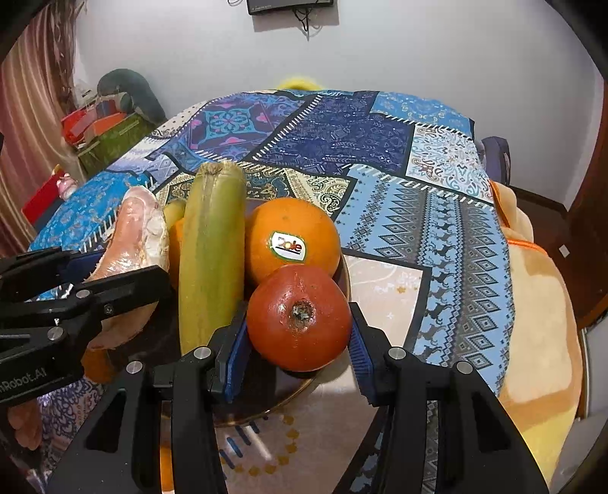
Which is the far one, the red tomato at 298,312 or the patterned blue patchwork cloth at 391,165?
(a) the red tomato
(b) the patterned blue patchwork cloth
(b) the patterned blue patchwork cloth
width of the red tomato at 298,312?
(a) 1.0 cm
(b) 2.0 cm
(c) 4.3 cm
(c) 4.3 cm
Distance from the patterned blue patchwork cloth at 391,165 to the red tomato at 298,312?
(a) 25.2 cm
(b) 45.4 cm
(a) 25.2 cm
